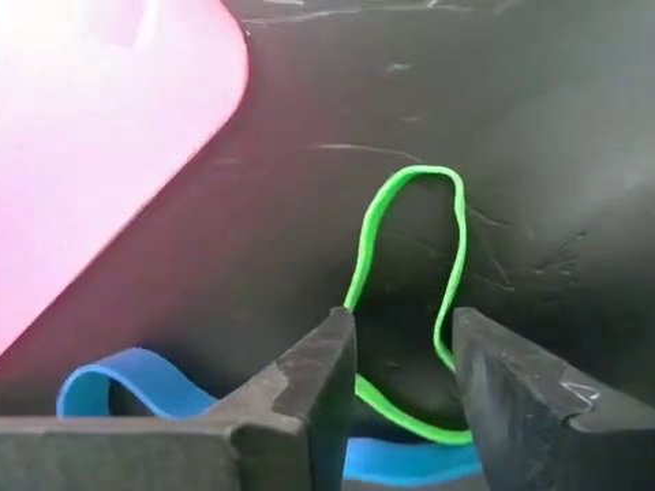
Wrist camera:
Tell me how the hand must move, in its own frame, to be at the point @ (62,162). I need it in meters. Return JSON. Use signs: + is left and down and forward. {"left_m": 0.104, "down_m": -0.034, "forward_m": 0.039}
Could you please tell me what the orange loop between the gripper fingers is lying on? The loop between the fingers is actually green, not orange, and it is lying on a dark surface.
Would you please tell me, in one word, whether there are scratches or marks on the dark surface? Yes
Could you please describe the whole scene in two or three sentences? Two dark gripper fingers reach in from the bottom of the view over a dark, scratched surface. A thin bright green loop and a wider blue band lie near the fingers. A smooth pink object with a rounded corner fills the upper left.
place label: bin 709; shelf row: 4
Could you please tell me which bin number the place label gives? The place label gives bin 709.
